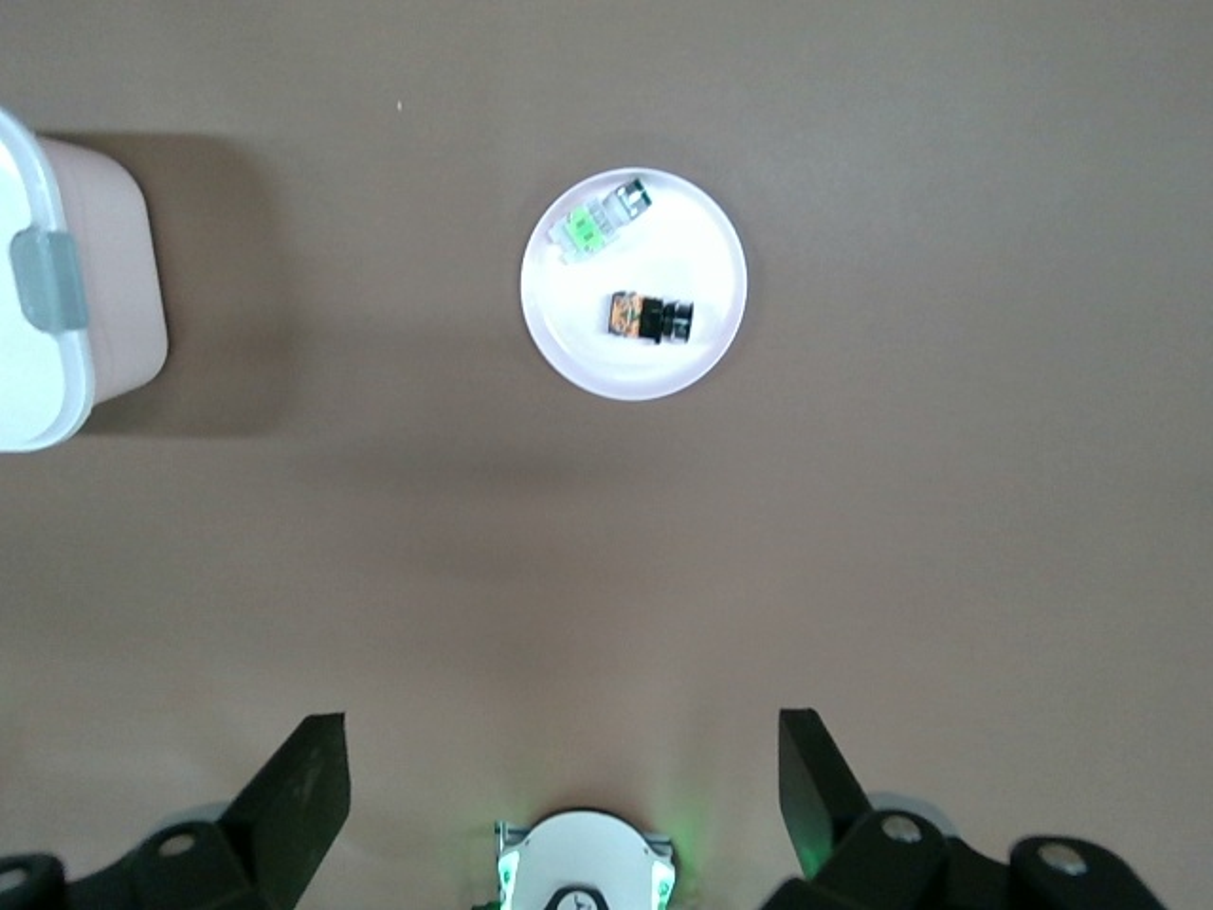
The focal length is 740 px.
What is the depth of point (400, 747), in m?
0.76
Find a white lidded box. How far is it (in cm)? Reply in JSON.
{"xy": [57, 285], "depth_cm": 48.3}
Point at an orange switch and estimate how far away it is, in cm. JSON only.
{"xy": [645, 315], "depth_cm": 59.8}
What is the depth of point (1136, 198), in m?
0.57
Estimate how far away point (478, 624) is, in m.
0.71
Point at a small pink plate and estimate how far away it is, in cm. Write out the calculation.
Position in the image: (571, 351)
Opposite edges: (633, 167), (633, 400)
Apparent size = 400 - 167 = 233 px
True size ~ 18.7 cm
Depth = focal length * true size / apparent size = 740 * 18.7 / 233 = 59.4 cm
